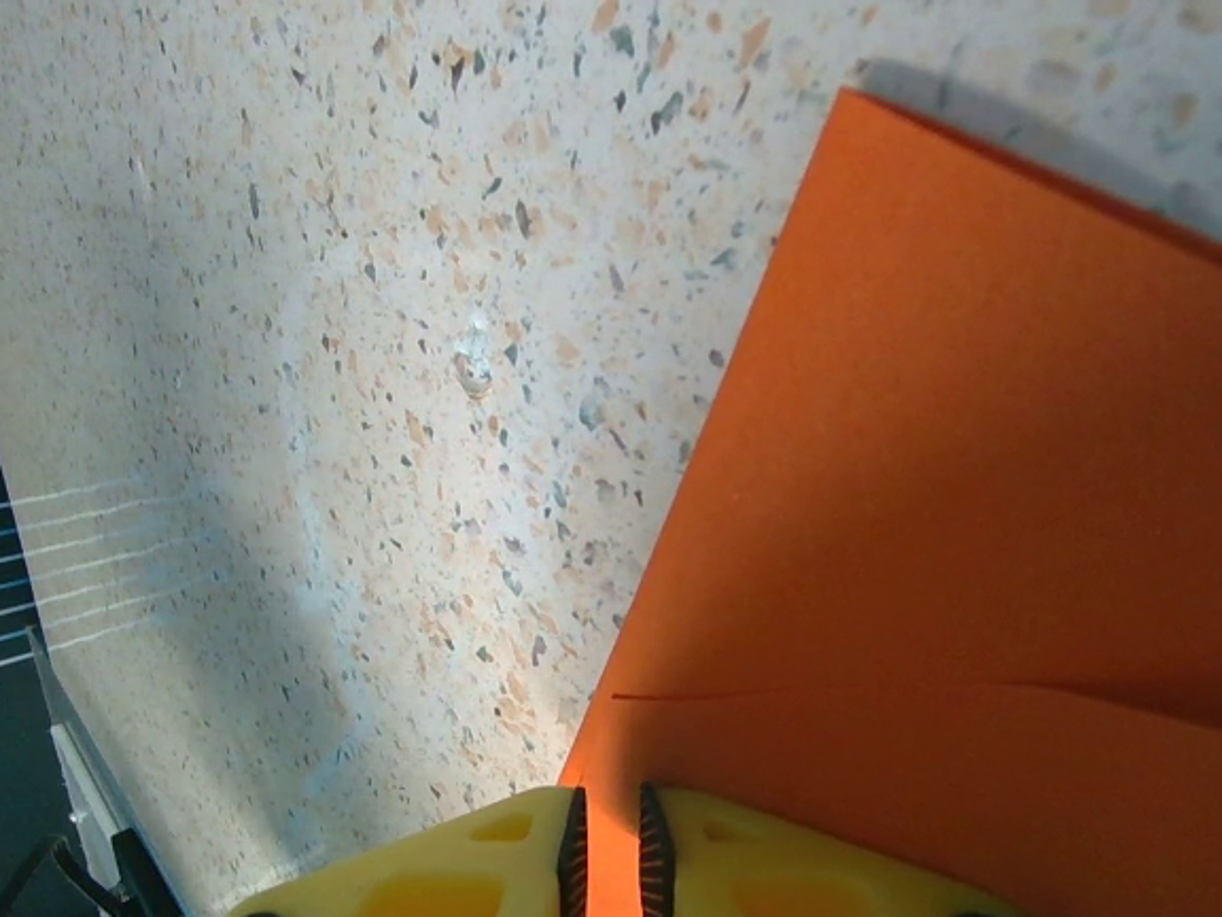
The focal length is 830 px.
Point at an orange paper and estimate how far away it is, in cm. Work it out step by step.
Location: (951, 625)
Endpoints: (920, 119), (920, 862)
Span in pixels = 862 - 119 = 743 px
Real span ≈ 5.8 cm
Depth = focal length * real span / span in pixels = 830 * 5.8 / 743 = 6.5 cm
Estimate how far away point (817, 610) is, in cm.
7.1
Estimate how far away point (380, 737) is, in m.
0.15
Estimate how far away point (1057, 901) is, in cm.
6.3
